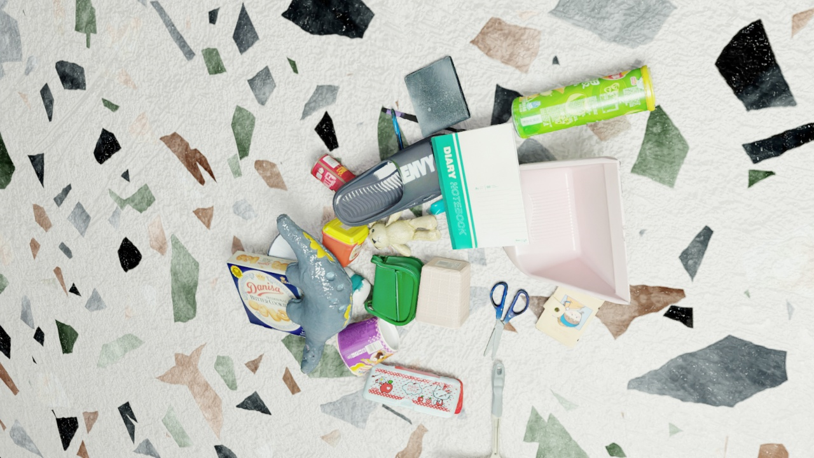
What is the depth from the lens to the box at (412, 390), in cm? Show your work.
Opposite edges: (366, 379), (462, 400)
Physical span parallel to the image plane ~ 20.2 cm
Apparent span = sqrt((462 - 366)**2 + (400 - 379)**2) = 98 px
Focal length ~ 580 px
Distance = focal length * physical span / apparent span = 580 * 20.2 / 98 = 119.6 cm
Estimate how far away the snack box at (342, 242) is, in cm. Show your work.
Opposite edges: (328, 222), (357, 255)
Physical span parallel to the image plane ~ 9.0 cm
Apparent span = sqrt((357 - 328)**2 + (255 - 222)**2) = 44 px
Distance = focal length * physical span / apparent span = 580 * 9.0 / 44 = 118.6 cm
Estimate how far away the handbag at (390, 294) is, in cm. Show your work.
Opposite edges: (403, 256), (393, 324)
Physical span parallel to the image plane ~ 13.8 cm
Apparent span = sqrt((403 - 393)**2 + (324 - 256)**2) = 69 px
Distance = focal length * physical span / apparent span = 580 * 13.8 / 69 = 116.0 cm
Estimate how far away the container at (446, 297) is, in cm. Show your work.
Opposite edges: (442, 257), (442, 327)
Physical span parallel to the image plane ~ 13.3 cm
Apparent span = 327 - 257 = 70 px
Distance = focal length * physical span / apparent span = 580 * 13.3 / 70 = 110.2 cm
